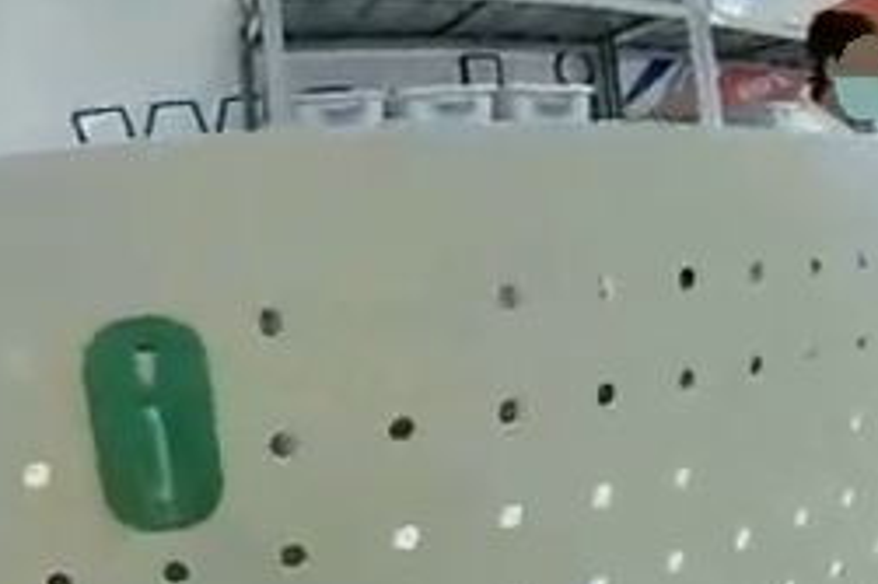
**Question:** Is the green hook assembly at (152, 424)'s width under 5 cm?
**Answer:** Yep

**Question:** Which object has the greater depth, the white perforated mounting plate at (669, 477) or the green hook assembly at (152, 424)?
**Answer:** white perforated mounting plate

